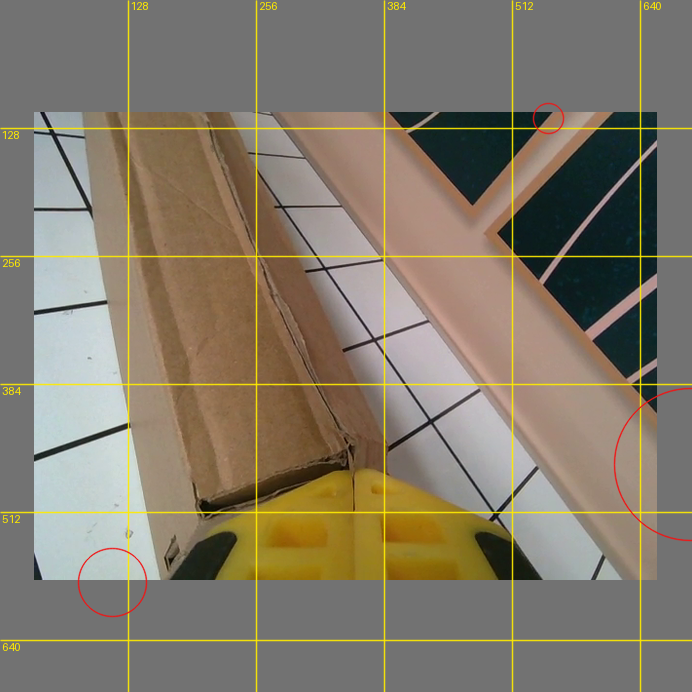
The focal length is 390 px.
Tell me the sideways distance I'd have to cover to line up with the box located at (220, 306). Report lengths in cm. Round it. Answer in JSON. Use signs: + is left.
{"left_cm": 5}

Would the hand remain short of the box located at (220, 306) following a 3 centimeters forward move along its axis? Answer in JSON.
{"value": true}

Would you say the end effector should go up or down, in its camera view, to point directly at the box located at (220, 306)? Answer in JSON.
{"value": "up"}

